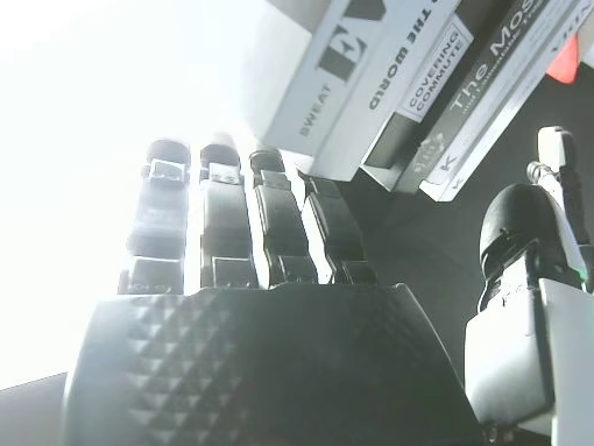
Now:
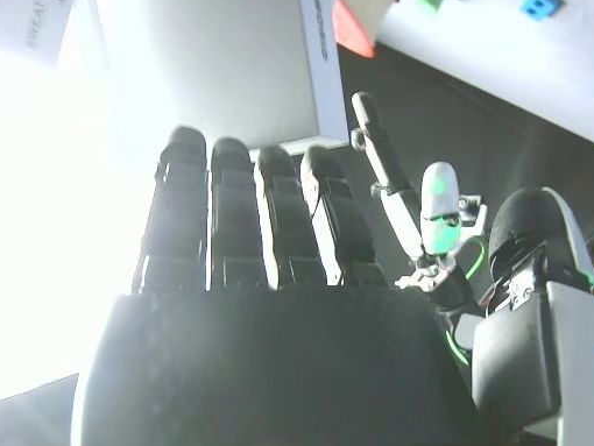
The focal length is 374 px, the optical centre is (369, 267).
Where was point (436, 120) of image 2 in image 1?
[571, 122]
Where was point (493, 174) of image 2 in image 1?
out of view
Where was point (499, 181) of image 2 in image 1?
out of view
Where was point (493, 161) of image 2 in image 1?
out of view
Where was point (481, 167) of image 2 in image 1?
out of view
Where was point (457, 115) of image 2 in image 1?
out of view
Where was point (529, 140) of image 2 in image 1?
out of view
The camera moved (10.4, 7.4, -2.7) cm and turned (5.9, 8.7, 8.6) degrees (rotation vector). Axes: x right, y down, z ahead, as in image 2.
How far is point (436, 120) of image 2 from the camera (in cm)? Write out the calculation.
Match in image 1: (571, 122)
Lens distortion: too large to triangulate
Depth ≈ 88.2 cm
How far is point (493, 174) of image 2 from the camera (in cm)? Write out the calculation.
Match in image 1: out of view, so can't triangulate
Depth ≈ 91.7 cm
